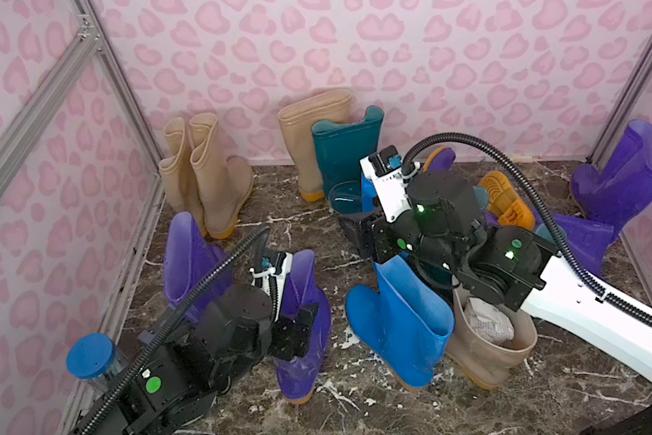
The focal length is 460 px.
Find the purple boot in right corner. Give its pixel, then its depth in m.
(608, 192), 1.003 m
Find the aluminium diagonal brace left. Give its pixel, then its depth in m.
(13, 142), 0.723 m
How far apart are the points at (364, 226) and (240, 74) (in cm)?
63.9
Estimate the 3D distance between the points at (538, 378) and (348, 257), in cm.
45.3
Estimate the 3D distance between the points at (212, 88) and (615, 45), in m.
0.93
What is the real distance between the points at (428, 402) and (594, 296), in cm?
48.4
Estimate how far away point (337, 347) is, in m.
0.91
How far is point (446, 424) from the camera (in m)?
0.82
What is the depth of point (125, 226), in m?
1.12
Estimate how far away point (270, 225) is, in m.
1.12
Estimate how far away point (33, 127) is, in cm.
75.5
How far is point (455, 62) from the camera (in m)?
1.05
